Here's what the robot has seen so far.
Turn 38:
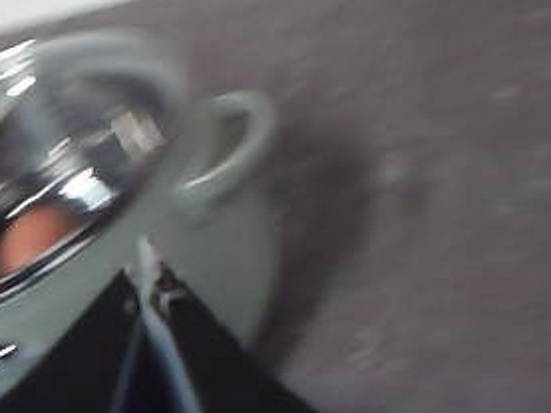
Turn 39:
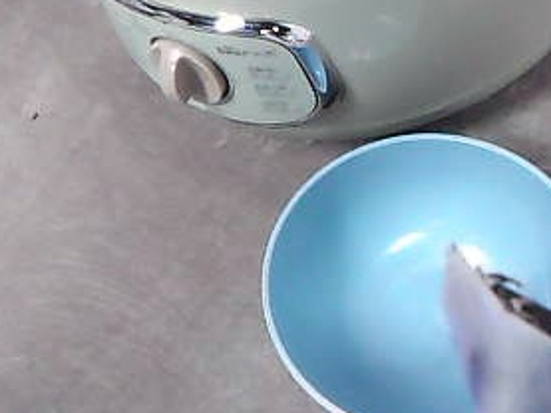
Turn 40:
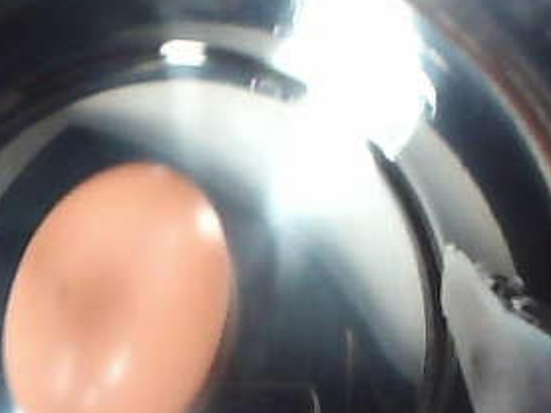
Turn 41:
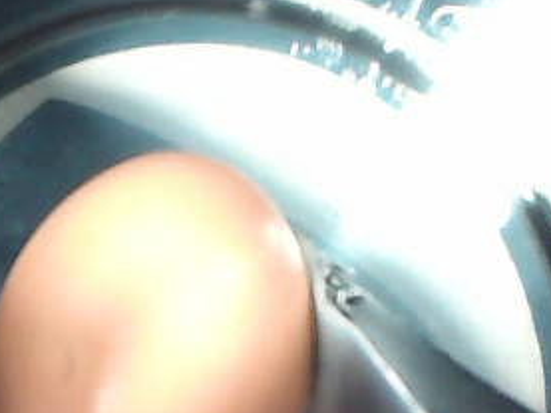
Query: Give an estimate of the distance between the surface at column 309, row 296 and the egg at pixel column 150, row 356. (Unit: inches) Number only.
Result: 1.1
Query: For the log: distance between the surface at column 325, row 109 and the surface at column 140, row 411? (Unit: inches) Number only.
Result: 3.4
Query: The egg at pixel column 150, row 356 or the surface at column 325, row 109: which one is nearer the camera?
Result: egg at pixel column 150, row 356
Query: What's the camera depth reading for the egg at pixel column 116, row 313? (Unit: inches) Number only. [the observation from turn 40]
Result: 6.8
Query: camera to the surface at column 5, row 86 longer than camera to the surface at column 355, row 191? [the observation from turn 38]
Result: no
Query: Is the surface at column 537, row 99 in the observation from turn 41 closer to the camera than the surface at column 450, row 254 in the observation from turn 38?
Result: yes
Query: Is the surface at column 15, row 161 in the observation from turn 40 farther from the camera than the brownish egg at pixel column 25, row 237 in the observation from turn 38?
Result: no
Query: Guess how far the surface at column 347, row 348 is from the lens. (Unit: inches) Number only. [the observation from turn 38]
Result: 18.1
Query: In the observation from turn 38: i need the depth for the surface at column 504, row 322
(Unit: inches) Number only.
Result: 17.3
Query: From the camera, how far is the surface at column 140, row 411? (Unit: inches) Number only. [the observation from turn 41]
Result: 3.8
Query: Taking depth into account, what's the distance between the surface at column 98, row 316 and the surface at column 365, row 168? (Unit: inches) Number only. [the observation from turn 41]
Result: 3.2
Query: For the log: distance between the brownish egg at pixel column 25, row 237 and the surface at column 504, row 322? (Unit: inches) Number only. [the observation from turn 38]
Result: 9.7
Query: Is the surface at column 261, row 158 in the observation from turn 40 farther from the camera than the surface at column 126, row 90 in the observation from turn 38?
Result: no
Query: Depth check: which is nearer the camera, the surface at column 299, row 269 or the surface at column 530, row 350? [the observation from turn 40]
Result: surface at column 530, row 350
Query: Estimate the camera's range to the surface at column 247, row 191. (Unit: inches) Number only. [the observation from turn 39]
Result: 17.8
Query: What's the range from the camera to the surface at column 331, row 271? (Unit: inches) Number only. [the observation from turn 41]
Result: 5.3
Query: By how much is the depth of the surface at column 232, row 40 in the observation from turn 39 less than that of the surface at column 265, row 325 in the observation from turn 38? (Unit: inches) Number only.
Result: 5.6
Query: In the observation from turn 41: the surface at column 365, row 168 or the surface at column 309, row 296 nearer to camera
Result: surface at column 309, row 296
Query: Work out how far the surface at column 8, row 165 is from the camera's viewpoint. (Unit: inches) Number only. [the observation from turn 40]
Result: 8.4
